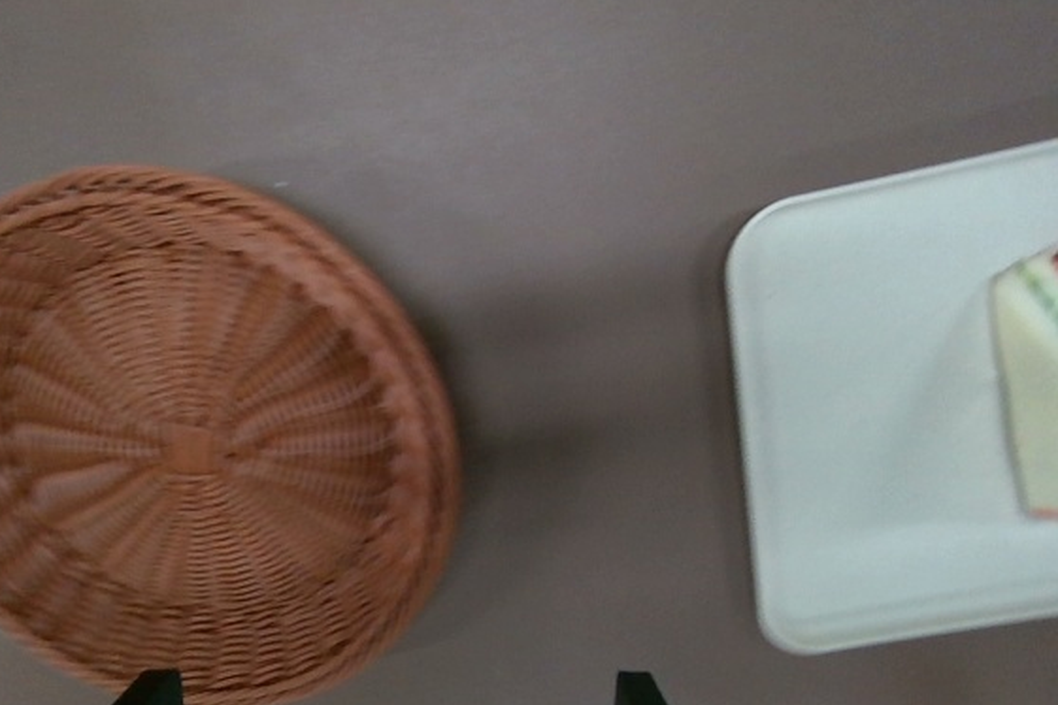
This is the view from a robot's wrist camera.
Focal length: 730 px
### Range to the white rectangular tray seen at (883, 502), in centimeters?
41.5 centimetres

